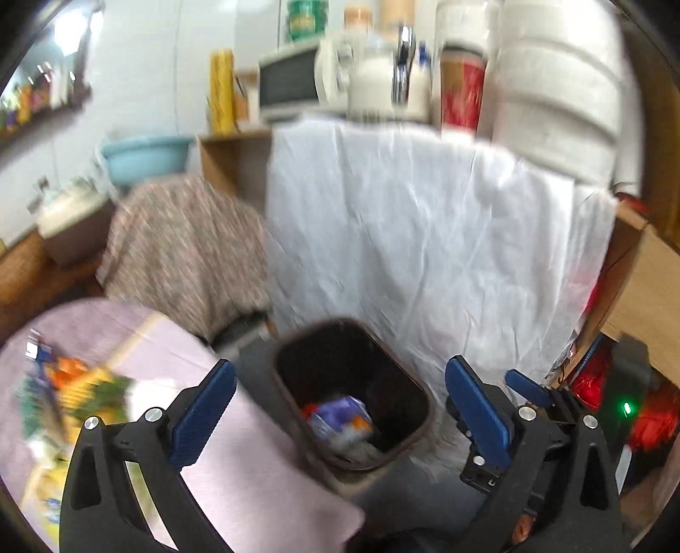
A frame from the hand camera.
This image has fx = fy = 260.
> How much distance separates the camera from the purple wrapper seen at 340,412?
23.6 in
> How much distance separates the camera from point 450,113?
13.3 in
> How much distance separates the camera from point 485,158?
12.0 in
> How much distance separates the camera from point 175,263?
26.2 in
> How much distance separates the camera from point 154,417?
2.4 in
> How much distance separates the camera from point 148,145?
19.9 in
